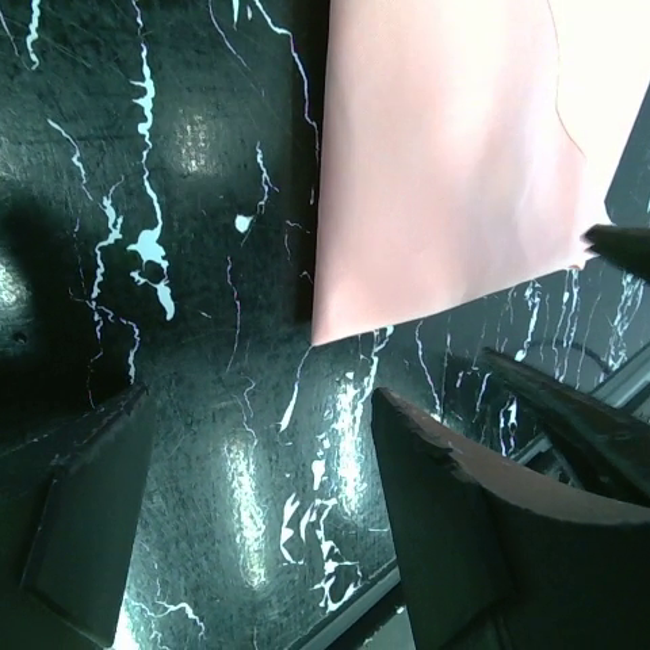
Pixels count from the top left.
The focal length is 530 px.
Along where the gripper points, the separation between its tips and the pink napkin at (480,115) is 11 cm.
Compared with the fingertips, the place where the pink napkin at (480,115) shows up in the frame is higher.
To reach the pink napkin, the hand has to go right.
